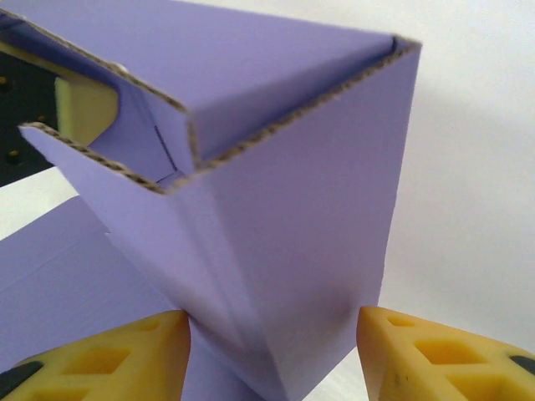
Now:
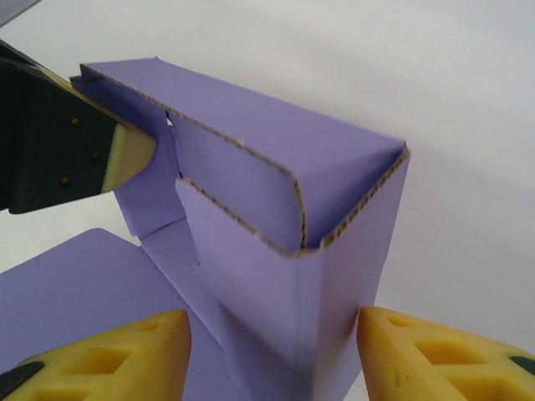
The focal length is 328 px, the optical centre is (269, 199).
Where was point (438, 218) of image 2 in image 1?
[447, 184]
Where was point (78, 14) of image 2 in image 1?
out of view
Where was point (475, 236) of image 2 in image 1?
[485, 200]
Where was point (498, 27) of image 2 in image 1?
out of view
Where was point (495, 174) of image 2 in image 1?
[503, 132]
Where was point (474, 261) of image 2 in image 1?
[485, 227]
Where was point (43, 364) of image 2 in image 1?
on the gripper
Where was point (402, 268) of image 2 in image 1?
[414, 241]
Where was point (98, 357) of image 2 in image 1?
on the gripper
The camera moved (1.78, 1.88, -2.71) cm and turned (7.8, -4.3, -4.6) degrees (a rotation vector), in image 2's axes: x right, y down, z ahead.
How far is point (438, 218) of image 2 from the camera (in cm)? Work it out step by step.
In image 1: (447, 184)
Lens distortion: small
Without the rotation = (447, 184) rotated by (-7.8, 4.3, 4.6) degrees = (480, 245)
Disparity in x = 480 - 438 = 42 px
Pixels from centre = 480 - 269 = 211 px
Depth = (focal length · move right - pixels from centre · move ahead) / disparity = (328 · 1.78 - 211 · (-2.71)) / 42 = (583.84 - (-571.81)) / 42 = 1155.65 / 42 = 27.5 cm
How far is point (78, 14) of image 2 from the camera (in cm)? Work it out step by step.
In image 1: out of view, so can't triangulate
Depth by eye ≈ 43.6 cm
